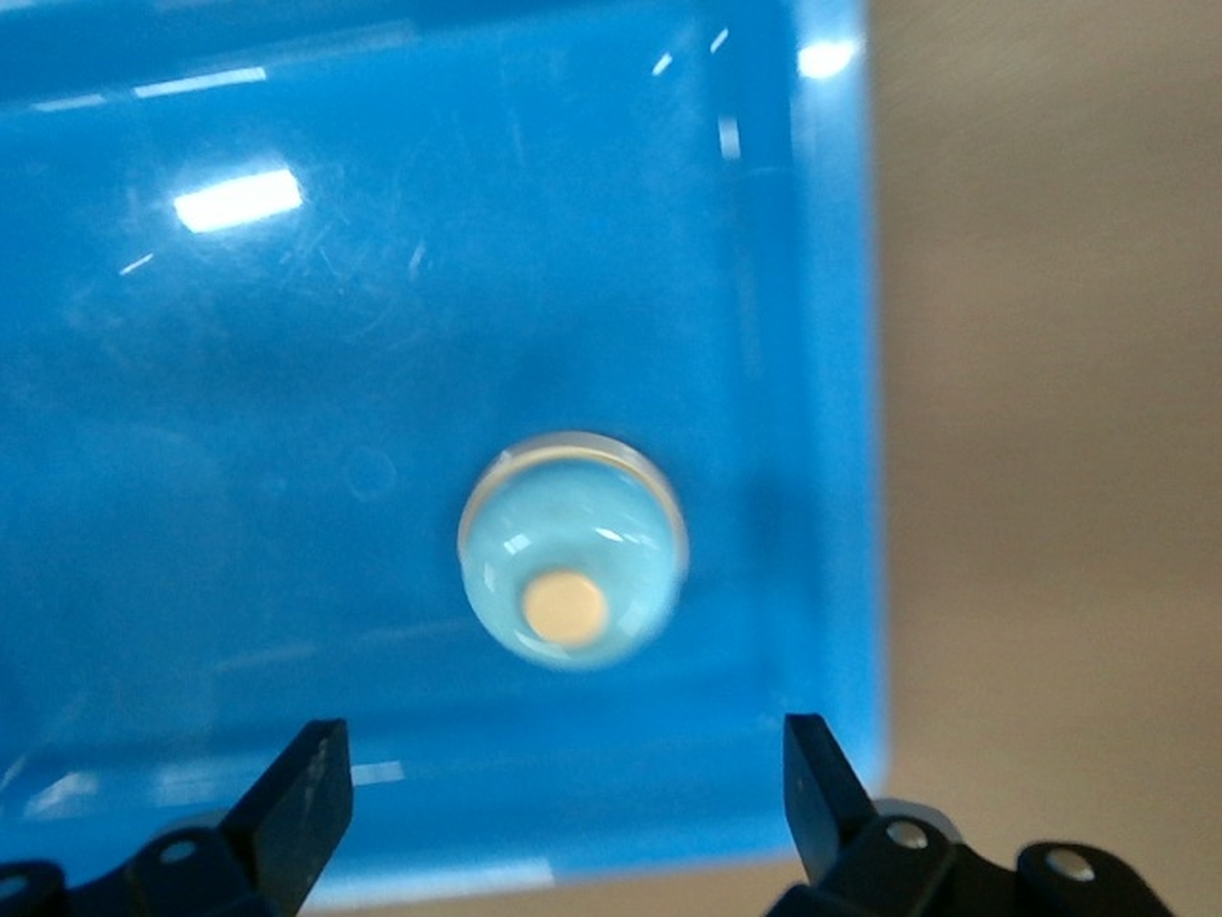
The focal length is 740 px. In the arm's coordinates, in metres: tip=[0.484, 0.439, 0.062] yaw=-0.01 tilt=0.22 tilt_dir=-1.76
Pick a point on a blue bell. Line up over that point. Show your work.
Blue bell: pixel (573, 570)
Spot straight below the gripper: (576, 661)
Error right in the picture ≈ 0.000 m
Error up in the picture ≈ 0.027 m
Picture right, in the arm's axes = (cos(yaw), sin(yaw)) = (cos(-0.01), sin(-0.01)) = (1.000, -0.010)
Picture up, in the arm's axes = (-sin(yaw), cos(yaw)) = (0.010, 1.000)
Move = error right × picture right + error up × picture up = 0.000 × (1.000, -0.010) + 0.027 × (0.010, 1.000) = (0.000, 0.027) m
New position = tip + move = (0.484, 0.439) + (0.000, 0.027) = (0.484, 0.466) m
Distance to move = √(0.000² + 0.027²) = 0.027 m
Already lined up (within 0.02 m)? 0.027 ≥ 0.02, so no
